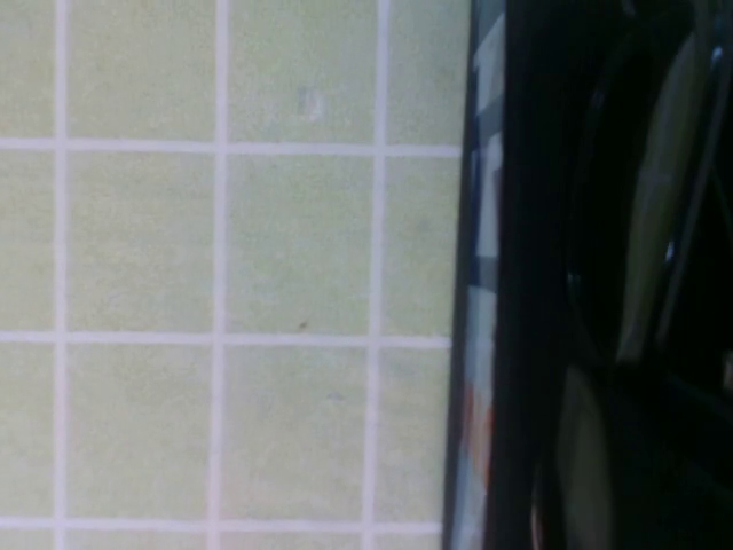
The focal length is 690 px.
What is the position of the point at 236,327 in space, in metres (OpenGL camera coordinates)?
(-0.036, -0.011, -0.198)

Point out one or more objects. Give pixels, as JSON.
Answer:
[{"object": "case wall", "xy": [487, 229]}, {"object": "lens", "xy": [659, 195]}]

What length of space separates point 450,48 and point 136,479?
0.150 m

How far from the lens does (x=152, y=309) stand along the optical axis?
0.197 metres

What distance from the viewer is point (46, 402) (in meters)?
0.199

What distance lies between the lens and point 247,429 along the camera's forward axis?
0.655ft

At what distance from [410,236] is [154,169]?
74 millimetres

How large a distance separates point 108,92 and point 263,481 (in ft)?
0.387

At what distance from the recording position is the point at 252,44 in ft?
0.632

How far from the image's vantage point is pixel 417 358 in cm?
19.8

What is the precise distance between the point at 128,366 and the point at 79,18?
0.318 feet

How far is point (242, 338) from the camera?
19.8 cm

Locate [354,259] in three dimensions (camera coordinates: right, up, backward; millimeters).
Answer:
(-3, 9, -197)

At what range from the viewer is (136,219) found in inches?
7.71

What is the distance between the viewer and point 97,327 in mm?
198
